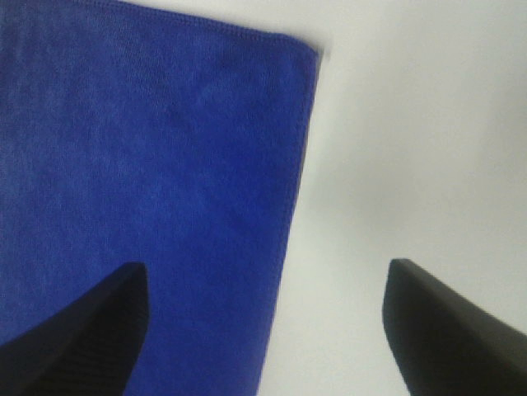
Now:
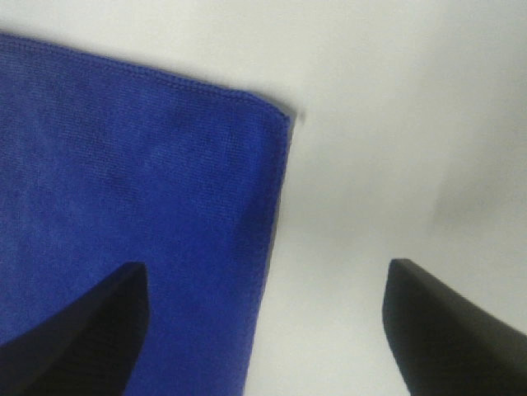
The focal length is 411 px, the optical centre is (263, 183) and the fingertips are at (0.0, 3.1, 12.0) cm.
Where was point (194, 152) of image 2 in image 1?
[238, 88]
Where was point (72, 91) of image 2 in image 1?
[137, 40]
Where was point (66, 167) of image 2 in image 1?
[132, 105]
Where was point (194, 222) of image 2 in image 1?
[239, 147]
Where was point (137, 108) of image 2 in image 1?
[191, 52]
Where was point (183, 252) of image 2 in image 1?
[228, 174]
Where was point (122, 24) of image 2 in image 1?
out of view
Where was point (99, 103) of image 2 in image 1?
[160, 49]
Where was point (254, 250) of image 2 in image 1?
[288, 168]
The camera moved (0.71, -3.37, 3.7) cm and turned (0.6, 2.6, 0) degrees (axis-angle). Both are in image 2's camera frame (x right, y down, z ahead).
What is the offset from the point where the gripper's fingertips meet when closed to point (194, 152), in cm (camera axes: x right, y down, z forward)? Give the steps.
In image 1: (238, 88)
Lens distortion: small
Corrected for the turn = (238, 88) rotated by (-0.6, -2.6, 0) degrees = (219, 92)
Disparity in y = 92 - 152 = -60 px
Pixels from centre = 92 - 183 = -91 px
Depth = (focal length * move down - pixels from centre * move ahead) / disparity = (411 * (-3.37) - (-91) * 3.7) / (-60) = (-1385.07 - (-336.7)) / (-60) = -1048.37 / (-60) = 17.5 cm
Right of the camera = (x - centre x) * depth / focal length = (194 - 263) * 17.5 / 411 = -2.9 cm
Down from the camera = (y - centre y) * depth / focal length = (152 - 183) * 17.5 / 411 = -1.3 cm
Offset = (right, down, depth) - fingertips = (-2.9, -1.3, 17.5) - (0.0, 3.1, 12.0) = (-2.9, -4.4, 5.5) cm
Would the fingertips close on that exact spot? no
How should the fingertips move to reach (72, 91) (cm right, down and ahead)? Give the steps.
In image 1: (137, 40)
Lens distortion: small
Corrected for the turn = (137, 40) rotated by (-0.6, -2.6, 0) degrees = (117, 43)
Disparity in y = 43 - 91 = -48 px
Pixels from centre = 43 - 183 = -140 px
Depth = (focal length * move down - pixels from centre * move ahead) / disparity = (411 * (-3.37) - (-140) * 3.7) / (-48) = (-1385.07 - (-518)) / (-48) = -867.07 / (-48) = 18.1 cm
Right of the camera = (x - centre x) * depth / focal length = (72 - 263) * 18.1 / 411 = -8.4 cm
Down from the camera = (y - centre y) * depth / focal length = (91 - 183) * 18.1 / 411 = -4.1 cm
Offset = (right, down, depth) - fingertips = (-8.4, -4.1, 18.1) - (0.0, 3.1, 12.0) = (-8.4, -7.2, 6.1) cm
Would the fingertips close on that exact spot? no
